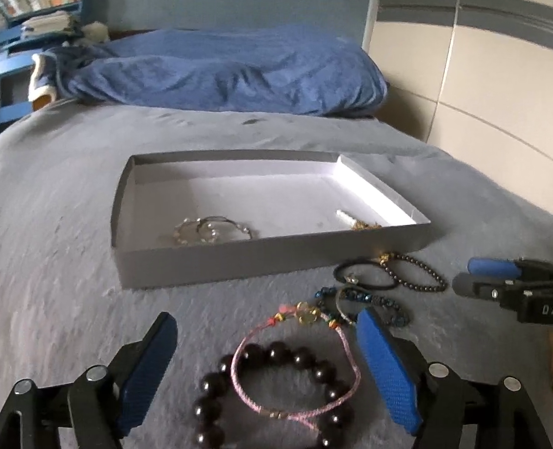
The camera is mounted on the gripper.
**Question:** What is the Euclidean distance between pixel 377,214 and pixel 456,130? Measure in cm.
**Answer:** Approximately 134.9 centimetres

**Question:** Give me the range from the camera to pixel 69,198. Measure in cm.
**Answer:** Approximately 27.1 centimetres

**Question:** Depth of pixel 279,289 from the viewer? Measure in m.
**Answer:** Approximately 0.206 metres

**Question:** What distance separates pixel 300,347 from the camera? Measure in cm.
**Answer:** Approximately 15.5 centimetres

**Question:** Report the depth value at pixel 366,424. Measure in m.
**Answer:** Approximately 0.119 metres

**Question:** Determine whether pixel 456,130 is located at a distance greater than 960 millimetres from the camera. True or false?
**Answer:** True

